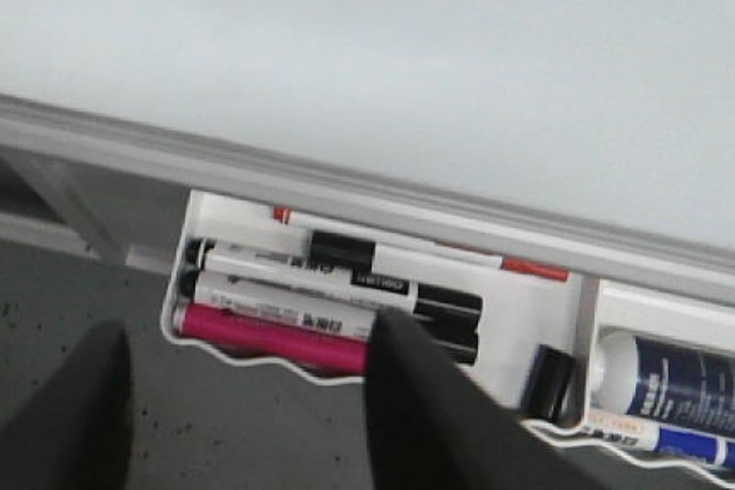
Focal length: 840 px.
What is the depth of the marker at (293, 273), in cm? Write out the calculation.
Real size ~ 14.5 cm
Opposite edges: (187, 251), (480, 312)
Size in pixels = sqrt((480 - 187)**2 + (312 - 251)**2) = 299 px
Distance = focal length * real size / size in pixels = 840 * 14.5 / 299 = 40.7 cm
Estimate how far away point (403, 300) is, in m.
0.407
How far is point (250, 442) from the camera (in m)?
1.048
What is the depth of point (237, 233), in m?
0.425
